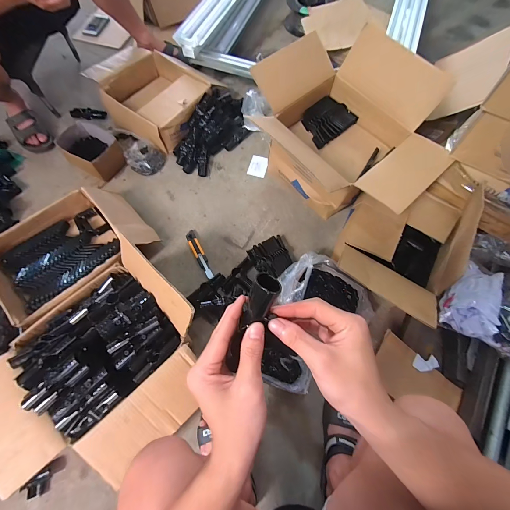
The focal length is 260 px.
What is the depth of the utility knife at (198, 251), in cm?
87.0
